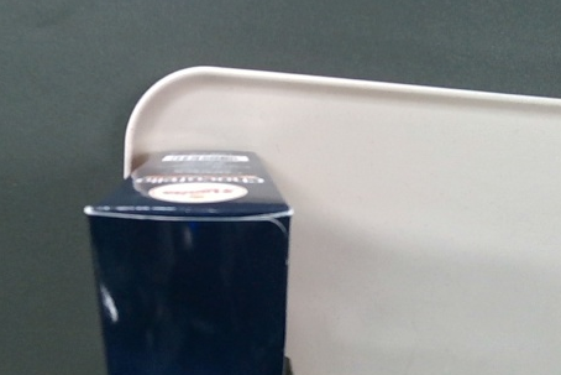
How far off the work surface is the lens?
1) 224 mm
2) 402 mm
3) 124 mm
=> 1)
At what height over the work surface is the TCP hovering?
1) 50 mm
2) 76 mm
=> 2)
